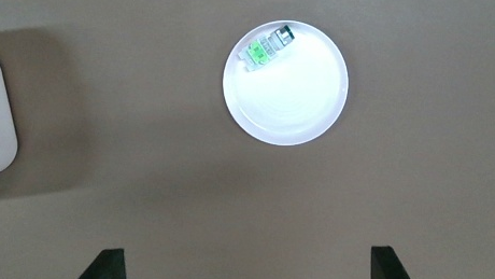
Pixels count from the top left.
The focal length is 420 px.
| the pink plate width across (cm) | 18.5 |
